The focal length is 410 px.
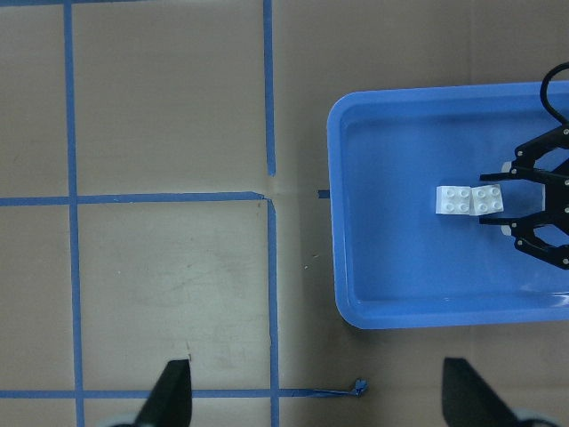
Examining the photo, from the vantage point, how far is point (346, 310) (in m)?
0.464

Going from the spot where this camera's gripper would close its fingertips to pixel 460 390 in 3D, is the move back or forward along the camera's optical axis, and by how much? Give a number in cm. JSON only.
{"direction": "back", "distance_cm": 3.0}

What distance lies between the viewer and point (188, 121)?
49.6cm

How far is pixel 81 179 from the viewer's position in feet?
1.643

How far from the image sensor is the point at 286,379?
0.499 meters

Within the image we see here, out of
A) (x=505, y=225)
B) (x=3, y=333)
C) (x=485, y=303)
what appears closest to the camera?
(x=505, y=225)

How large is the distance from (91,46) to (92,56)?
1.2cm

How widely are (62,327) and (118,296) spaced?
0.081 meters

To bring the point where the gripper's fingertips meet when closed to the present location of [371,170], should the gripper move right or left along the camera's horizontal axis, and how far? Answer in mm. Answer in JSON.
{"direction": "right", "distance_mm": 87}

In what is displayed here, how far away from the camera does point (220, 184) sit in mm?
497

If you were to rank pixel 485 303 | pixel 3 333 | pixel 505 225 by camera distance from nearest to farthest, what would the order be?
pixel 505 225, pixel 485 303, pixel 3 333

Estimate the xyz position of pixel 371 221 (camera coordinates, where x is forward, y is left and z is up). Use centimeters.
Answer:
(49.0, -9.9, -1.0)

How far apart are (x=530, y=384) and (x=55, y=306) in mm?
584

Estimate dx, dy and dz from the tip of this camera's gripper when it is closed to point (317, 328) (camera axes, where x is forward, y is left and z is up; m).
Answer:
(0.336, -0.024, -0.081)

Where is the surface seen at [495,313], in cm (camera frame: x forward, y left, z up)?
(46.2, -23.3, -11.3)

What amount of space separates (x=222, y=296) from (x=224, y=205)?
11.0cm

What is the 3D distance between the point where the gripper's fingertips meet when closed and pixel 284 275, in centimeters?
33.7

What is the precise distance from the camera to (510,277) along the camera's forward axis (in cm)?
48.7

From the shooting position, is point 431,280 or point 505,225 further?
point 431,280

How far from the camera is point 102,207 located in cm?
50.1

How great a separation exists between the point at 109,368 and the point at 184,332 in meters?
0.104

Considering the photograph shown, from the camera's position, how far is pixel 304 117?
0.492 meters

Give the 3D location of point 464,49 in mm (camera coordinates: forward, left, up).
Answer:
(485, -208, 193)

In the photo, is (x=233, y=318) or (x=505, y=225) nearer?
(x=505, y=225)

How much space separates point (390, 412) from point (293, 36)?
467 mm

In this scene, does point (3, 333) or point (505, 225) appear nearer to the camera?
point (505, 225)

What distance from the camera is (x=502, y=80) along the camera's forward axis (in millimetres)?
484
